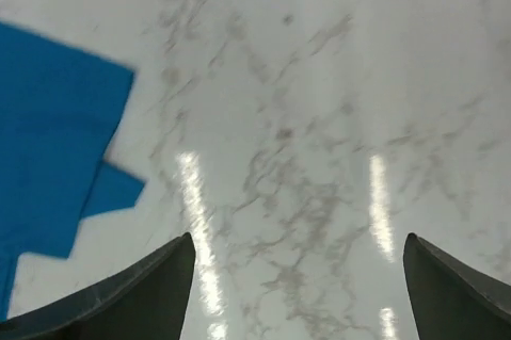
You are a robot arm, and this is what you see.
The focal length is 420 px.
The blue cloth @ column 45, row 101 is located 10.7 in from the end effector's fingertips.
